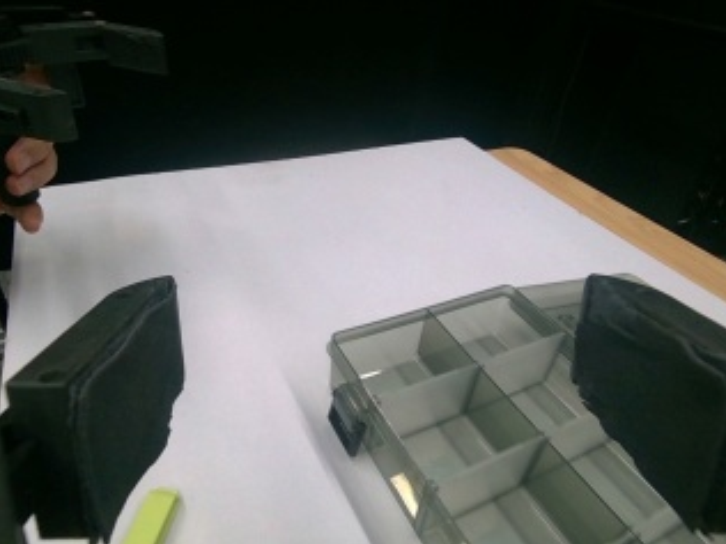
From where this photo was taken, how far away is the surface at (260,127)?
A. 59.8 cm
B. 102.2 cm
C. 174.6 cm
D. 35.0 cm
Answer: B. 102.2 cm
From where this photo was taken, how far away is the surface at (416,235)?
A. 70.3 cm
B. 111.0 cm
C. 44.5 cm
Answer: C. 44.5 cm
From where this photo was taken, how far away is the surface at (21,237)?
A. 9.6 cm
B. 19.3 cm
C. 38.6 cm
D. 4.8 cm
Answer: C. 38.6 cm
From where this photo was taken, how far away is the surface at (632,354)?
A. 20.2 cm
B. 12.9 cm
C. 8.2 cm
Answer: C. 8.2 cm
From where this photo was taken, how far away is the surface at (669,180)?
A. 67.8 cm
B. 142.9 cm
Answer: B. 142.9 cm
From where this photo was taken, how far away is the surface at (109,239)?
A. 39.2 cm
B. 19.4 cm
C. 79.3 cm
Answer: A. 39.2 cm
